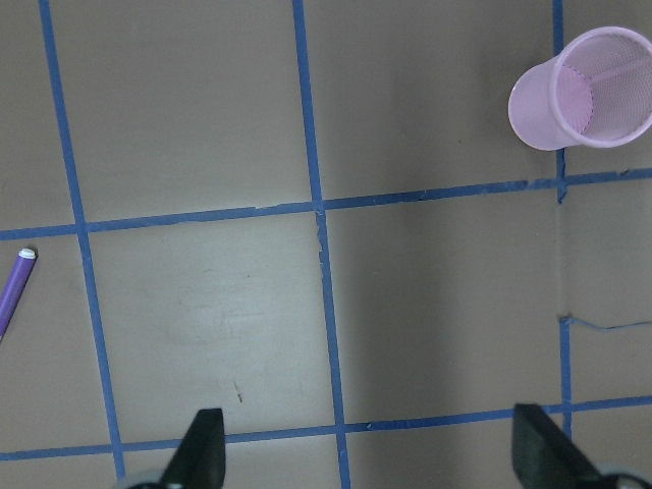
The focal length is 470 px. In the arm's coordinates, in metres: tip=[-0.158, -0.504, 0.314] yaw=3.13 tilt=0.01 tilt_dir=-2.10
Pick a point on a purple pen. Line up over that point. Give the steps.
Purple pen: at (25, 259)
Where the gripper would land: (341, 270)
Offset right in the image ≈ -0.317 m
Offset up in the image ≈ 0.019 m
Image right, in the arm's axes = (cos(yaw), sin(yaw)) = (cos(3.13), sin(3.13)) = (-1.000, 0.012)
Image up, in the arm's axes = (-sin(yaw), cos(yaw)) = (-0.012, -1.000)
Move = offset right × image right + offset up × image up = -0.317 × (-1.000, 0.012) + 0.019 × (-0.012, -1.000) = (0.317, -0.023) m
Goal = tip + move = (-0.158, -0.504) + (0.317, -0.023) = (0.159, -0.527) m
Length of the move = √(0.317² + (-0.023)²) = 0.318 m
Lined up to begin with (within 0.02 m)? 0.318 ≥ 0.02, so no
